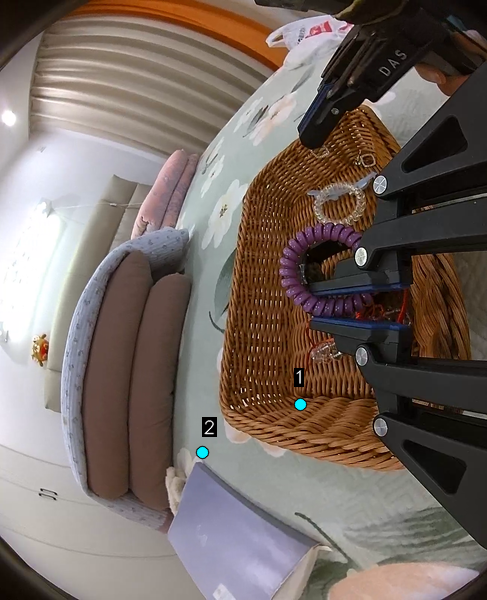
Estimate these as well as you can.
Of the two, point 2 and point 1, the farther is point 2.
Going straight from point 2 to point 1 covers 256 mm.
